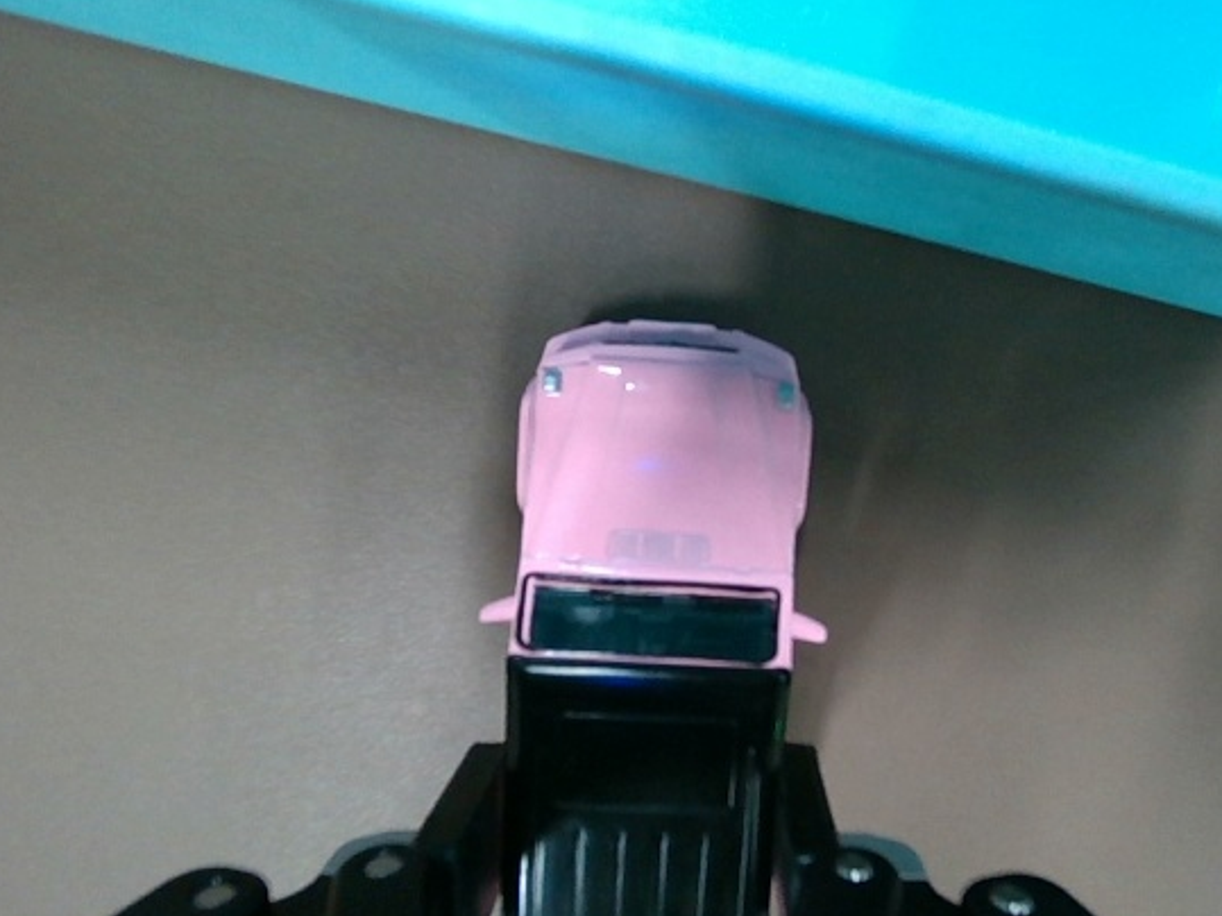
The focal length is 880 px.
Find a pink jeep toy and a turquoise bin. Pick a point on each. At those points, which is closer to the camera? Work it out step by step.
Pink jeep toy: at (665, 429), depth ≈ 14.5 cm
Turquoise bin: at (1168, 112), depth ≈ 17.3 cm
Compare the depths: 14.5 < 17.3
Closer: pink jeep toy
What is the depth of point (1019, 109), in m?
0.17
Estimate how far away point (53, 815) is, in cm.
18.4
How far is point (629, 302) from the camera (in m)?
0.17
